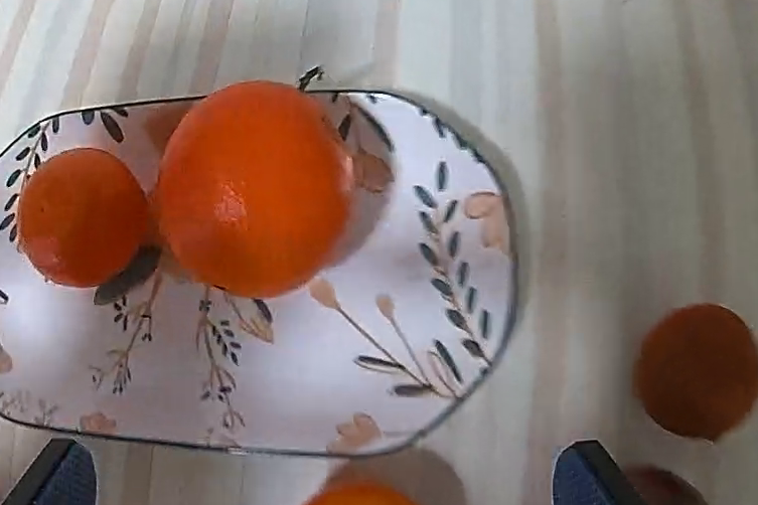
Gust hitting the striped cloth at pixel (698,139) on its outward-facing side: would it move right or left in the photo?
left
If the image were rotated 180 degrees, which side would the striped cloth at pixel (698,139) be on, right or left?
left
